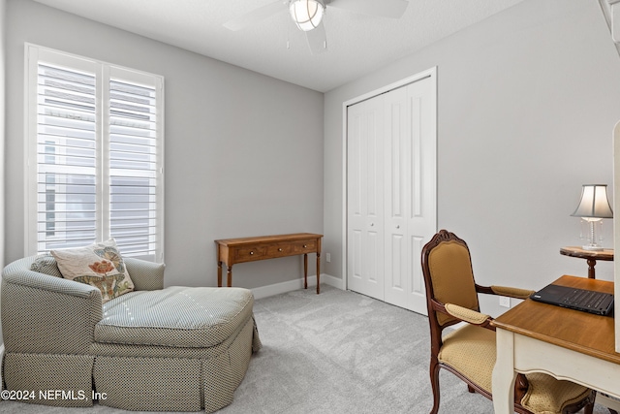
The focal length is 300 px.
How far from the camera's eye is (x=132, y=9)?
2443mm

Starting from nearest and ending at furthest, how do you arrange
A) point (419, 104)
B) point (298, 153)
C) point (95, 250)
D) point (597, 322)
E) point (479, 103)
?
point (597, 322), point (95, 250), point (479, 103), point (419, 104), point (298, 153)

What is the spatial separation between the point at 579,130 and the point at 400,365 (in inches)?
81.9

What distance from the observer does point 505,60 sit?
2.49m

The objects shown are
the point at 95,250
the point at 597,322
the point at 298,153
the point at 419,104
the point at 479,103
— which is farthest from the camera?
the point at 298,153

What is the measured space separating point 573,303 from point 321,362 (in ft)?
5.15

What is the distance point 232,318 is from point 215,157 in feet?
6.57

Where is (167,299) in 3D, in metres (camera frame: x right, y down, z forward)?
(-0.96, 0.62, 2.05)

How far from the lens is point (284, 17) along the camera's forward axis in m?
2.55

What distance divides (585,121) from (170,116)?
3430 mm

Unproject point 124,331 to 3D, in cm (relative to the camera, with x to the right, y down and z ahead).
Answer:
(-102, 68, 166)

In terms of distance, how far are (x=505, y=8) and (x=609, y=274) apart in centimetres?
214

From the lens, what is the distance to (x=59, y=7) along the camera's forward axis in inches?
95.6

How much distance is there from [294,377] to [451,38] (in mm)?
3163

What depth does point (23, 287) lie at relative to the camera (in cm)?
169

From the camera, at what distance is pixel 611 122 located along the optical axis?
6.50 feet

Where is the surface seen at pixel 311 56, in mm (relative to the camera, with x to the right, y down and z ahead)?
(15, -1601, 3234)

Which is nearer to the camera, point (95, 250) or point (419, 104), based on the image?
point (95, 250)

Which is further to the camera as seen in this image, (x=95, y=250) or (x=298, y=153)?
(x=298, y=153)

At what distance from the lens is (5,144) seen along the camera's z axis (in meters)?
2.23

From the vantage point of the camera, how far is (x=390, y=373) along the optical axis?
81.1 inches

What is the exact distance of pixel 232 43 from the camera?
296 centimetres

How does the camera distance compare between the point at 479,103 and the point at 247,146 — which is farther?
the point at 247,146
